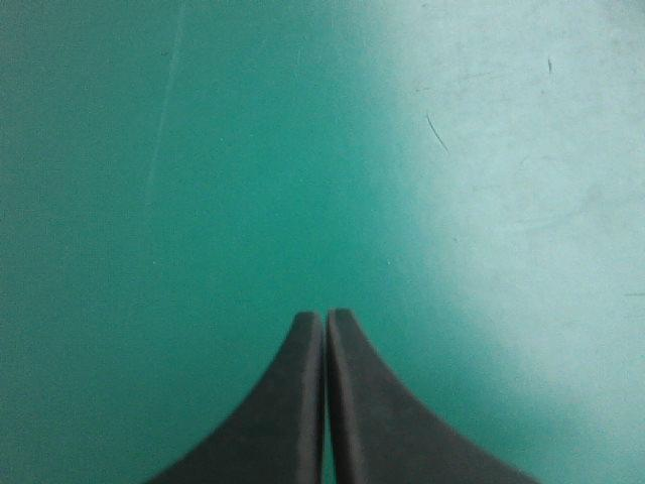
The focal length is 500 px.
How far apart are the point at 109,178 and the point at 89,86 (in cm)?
5.7

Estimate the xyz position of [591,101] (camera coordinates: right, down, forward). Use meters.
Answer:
(0.108, -0.046, 0.200)

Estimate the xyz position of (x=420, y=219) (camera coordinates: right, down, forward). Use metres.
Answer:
(0.043, 0.001, 0.209)

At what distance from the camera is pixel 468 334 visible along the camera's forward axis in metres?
0.194

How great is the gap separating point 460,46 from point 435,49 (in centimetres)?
1.0

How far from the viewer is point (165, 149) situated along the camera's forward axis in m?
0.252

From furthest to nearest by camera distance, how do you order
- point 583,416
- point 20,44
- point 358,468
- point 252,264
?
point 20,44 > point 252,264 > point 583,416 > point 358,468

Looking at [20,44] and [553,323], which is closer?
[553,323]

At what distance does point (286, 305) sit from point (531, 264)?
0.101 meters

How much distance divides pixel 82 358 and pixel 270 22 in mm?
187

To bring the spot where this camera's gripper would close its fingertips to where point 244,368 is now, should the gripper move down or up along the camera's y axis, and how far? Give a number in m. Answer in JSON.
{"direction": "down", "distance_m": 0.034}

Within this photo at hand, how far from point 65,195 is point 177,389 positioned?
0.392ft

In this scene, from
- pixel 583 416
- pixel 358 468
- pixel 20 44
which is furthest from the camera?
pixel 20 44

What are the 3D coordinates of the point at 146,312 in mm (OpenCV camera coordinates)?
(-80, 44, 234)

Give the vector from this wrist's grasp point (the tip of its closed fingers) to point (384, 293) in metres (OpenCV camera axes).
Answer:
(0.026, 0.000, 0.086)

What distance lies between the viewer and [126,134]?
0.260 metres

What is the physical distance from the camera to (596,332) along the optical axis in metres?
0.182

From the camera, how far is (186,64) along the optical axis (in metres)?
0.260

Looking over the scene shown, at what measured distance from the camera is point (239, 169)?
0.238 metres

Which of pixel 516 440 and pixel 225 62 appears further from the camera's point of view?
pixel 225 62

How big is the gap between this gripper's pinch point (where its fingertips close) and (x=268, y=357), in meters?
0.101

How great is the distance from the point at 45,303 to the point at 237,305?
10.3 centimetres

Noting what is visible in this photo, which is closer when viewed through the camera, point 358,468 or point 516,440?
point 358,468

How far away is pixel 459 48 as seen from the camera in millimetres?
220

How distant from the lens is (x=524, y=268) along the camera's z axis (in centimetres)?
19.4

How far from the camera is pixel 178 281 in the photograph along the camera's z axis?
0.233 m

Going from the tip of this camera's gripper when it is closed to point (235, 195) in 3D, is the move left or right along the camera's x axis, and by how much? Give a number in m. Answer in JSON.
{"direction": "left", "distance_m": 0.041}
